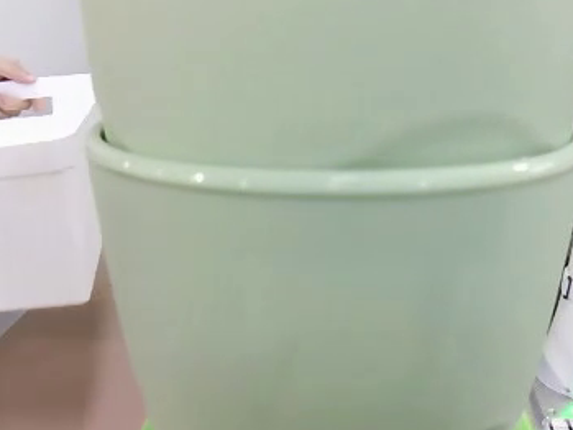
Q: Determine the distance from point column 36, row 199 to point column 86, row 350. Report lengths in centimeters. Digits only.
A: 29
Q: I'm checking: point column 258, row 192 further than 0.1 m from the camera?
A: No
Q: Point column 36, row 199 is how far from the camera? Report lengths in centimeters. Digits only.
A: 40
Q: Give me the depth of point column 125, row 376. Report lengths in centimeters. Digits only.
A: 60
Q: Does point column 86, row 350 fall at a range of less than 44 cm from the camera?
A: No
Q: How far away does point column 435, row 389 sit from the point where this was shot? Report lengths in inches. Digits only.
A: 3
